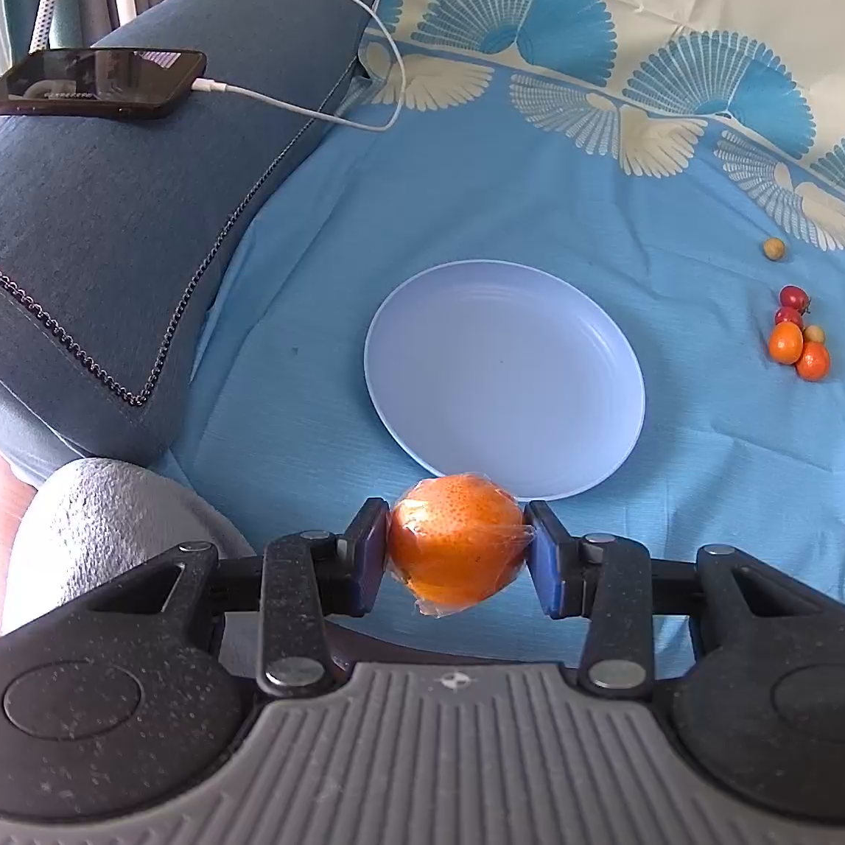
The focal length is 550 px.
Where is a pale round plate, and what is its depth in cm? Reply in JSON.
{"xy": [497, 370], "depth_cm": 39.0}
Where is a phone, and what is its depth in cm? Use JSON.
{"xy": [76, 82], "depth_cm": 25.5}
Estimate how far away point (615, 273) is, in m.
0.48
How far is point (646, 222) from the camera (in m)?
0.53
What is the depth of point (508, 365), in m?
0.39
